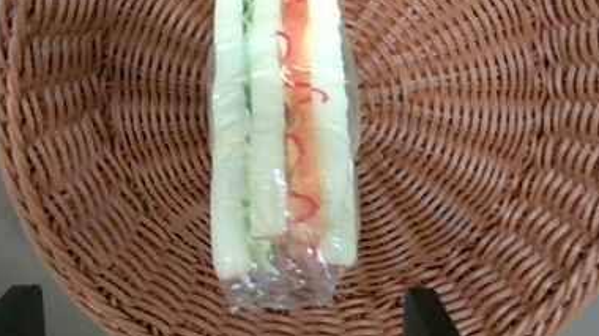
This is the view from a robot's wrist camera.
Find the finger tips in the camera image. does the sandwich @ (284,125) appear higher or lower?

In the camera image, the sandwich @ (284,125) appears higher than the finger tips.

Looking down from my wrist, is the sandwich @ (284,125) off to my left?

No

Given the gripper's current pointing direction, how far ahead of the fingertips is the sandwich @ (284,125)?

About 6.1 centimetres along the axis.

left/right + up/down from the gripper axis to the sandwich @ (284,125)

The gripper should go 1.6 centimetres to the right and 3.4 centimetres up.

